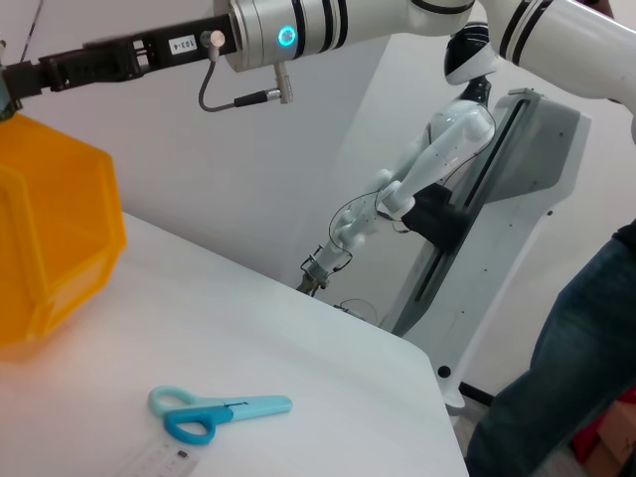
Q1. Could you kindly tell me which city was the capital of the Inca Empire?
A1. Cusco was the capital of the Inca Empire.

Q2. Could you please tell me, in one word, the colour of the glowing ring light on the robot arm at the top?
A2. Blue

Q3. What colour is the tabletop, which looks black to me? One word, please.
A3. White

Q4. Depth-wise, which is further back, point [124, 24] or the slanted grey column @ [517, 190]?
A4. slanted grey column @ [517, 190]

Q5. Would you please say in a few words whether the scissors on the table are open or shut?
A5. They are shut.

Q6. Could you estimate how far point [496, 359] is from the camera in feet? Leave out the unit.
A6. 9.6

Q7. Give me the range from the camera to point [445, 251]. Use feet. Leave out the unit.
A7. 6.7

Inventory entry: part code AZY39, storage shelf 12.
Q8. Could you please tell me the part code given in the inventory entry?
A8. The part code is AZY39.

